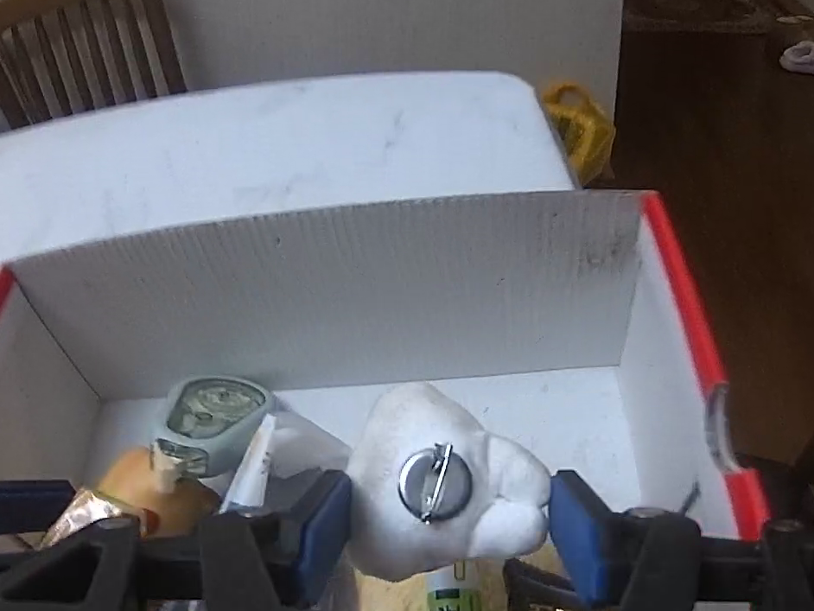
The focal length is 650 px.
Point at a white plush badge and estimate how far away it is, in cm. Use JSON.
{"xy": [441, 479], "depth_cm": 13.8}
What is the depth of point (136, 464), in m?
0.240
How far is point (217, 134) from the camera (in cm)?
48.0
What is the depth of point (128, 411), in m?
0.311
